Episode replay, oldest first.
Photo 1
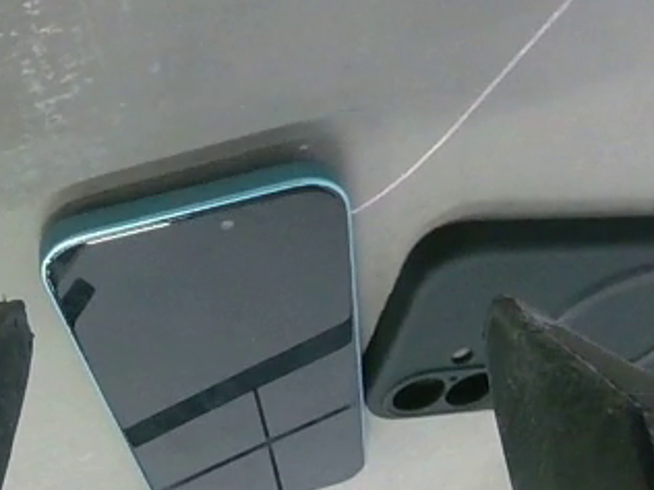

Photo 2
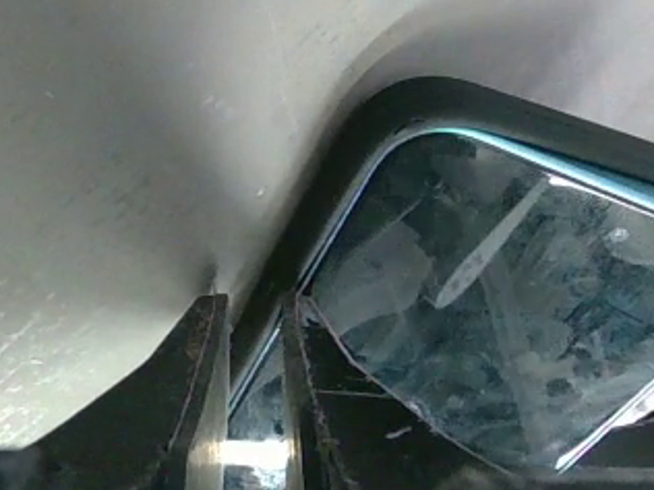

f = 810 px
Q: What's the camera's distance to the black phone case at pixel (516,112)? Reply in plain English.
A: 14.1 centimetres, roughly.
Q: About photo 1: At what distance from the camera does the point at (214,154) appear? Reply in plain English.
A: Depth: 17.5 centimetres.
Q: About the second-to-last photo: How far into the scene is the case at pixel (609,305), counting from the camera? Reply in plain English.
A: Looks like 24.6 centimetres.
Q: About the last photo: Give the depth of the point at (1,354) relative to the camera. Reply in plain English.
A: 12.7 centimetres, roughly.
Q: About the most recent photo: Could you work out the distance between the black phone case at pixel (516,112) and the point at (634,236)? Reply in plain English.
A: Around 3.2 centimetres, point to point.
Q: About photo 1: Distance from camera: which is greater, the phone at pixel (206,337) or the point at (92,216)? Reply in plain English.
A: Farther: the phone at pixel (206,337)
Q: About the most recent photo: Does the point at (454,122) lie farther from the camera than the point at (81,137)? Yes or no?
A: yes
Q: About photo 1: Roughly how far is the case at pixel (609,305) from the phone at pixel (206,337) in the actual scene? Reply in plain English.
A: Estimated: 12.0 centimetres.
